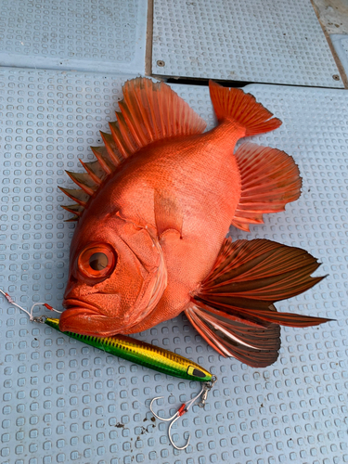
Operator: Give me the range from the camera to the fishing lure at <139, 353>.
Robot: about 43.4 cm
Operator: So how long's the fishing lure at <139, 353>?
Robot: about 18.3 cm
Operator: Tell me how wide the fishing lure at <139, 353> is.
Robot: about 2.1 cm
